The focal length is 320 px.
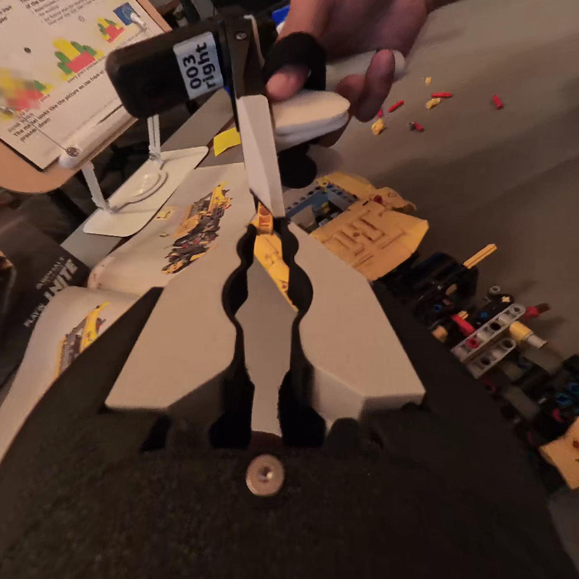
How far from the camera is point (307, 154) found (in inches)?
7.64

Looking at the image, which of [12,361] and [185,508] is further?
[12,361]

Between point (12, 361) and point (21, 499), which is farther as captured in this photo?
point (12, 361)

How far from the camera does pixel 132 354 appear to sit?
0.07 meters

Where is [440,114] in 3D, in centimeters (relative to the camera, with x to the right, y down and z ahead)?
(17.6, -20.6, 35.9)

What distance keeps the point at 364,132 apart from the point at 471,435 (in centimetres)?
40.4

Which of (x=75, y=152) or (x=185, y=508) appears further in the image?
(x=75, y=152)

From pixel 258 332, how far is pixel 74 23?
0.45 metres

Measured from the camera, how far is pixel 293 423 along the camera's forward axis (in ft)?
0.72

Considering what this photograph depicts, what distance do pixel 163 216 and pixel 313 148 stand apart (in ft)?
1.06

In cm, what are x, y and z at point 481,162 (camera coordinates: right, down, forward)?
(18.0, -12.1, 29.5)

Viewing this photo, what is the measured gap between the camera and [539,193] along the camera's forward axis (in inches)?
10.03

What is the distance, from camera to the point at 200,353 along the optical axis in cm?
7.5

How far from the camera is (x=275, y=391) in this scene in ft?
0.78

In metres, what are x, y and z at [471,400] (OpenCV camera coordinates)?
(0.037, 0.022, 0.070)

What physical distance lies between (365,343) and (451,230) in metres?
0.23

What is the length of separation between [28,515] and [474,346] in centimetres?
19.6

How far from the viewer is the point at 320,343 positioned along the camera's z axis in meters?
0.08

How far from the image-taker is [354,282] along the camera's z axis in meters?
0.10

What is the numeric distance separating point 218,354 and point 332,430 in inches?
1.17

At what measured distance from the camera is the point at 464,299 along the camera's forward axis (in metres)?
0.23
